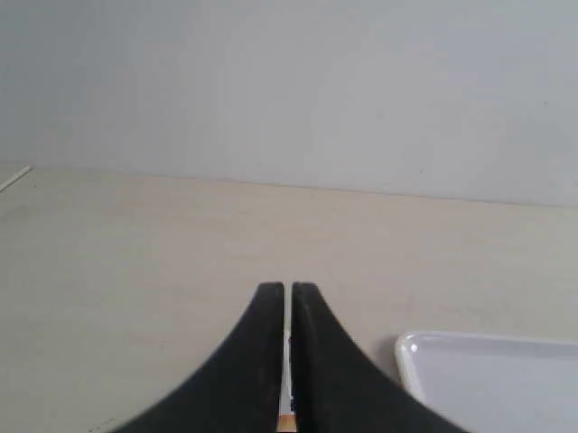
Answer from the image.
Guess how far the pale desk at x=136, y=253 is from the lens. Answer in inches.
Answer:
Approximately 19.4 inches.
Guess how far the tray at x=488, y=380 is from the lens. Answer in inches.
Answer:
Approximately 14.6 inches.
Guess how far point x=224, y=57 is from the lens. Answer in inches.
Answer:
Approximately 22.8 inches.
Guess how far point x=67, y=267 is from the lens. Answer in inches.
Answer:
Approximately 18.2 inches.
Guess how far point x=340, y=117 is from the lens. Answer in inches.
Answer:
Approximately 24.5 inches.
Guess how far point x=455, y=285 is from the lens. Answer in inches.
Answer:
Approximately 19.2 inches.
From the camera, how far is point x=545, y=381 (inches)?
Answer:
Approximately 14.7 inches.
